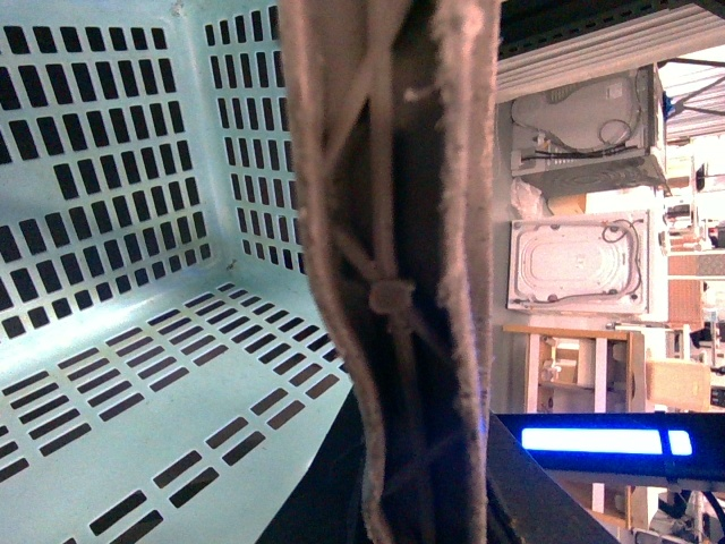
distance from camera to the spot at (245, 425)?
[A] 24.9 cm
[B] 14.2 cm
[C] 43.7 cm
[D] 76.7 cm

[A] 24.9 cm

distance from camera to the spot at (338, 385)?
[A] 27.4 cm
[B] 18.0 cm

[A] 27.4 cm

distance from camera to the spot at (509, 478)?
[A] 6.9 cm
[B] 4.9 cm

[A] 6.9 cm

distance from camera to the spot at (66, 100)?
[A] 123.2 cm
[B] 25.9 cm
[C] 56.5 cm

[B] 25.9 cm

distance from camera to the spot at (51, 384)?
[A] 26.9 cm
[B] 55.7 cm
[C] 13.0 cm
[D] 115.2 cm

[A] 26.9 cm

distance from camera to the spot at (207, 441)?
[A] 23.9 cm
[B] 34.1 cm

[A] 23.9 cm

